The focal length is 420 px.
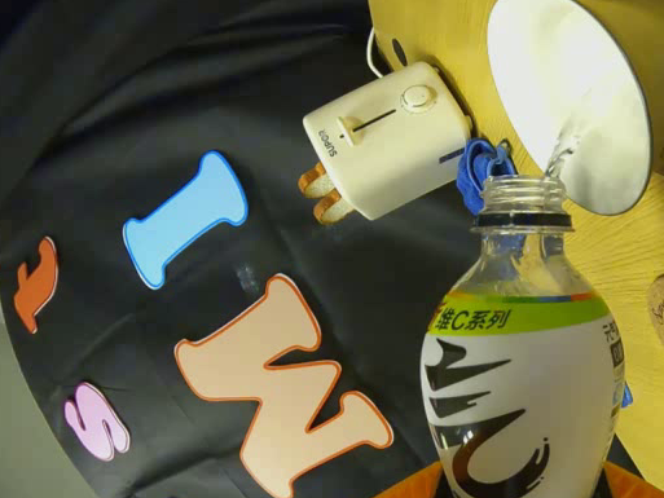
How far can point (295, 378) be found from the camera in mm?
701

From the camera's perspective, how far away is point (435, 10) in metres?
0.338

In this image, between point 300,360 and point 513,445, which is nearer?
point 513,445

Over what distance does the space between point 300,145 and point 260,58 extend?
22.3 centimetres

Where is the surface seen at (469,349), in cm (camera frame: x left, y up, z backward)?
(-3.0, -2.6, -8.8)

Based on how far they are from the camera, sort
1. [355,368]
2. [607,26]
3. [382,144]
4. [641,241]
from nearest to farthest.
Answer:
[607,26]
[641,241]
[382,144]
[355,368]

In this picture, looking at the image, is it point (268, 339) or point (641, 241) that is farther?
point (268, 339)

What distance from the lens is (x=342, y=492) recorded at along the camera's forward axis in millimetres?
665

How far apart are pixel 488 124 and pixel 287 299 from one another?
1.592 ft

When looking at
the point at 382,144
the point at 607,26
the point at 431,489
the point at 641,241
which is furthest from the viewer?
the point at 382,144

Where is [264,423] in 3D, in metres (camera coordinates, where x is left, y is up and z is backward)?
(0.154, -0.347, -0.716)

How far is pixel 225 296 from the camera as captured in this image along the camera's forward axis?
77.3cm

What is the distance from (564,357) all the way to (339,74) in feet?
2.423

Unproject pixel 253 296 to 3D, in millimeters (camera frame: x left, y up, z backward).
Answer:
(149, -91, -754)

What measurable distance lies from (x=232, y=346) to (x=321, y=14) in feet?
2.362

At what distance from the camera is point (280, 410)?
2.317 ft

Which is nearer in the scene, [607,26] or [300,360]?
[607,26]

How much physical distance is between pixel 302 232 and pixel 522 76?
0.627 meters

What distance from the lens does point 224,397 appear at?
746 mm

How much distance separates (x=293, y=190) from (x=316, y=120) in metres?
0.320

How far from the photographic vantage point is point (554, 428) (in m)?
0.075

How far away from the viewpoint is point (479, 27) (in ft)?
0.881

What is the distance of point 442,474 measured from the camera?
4.32 inches
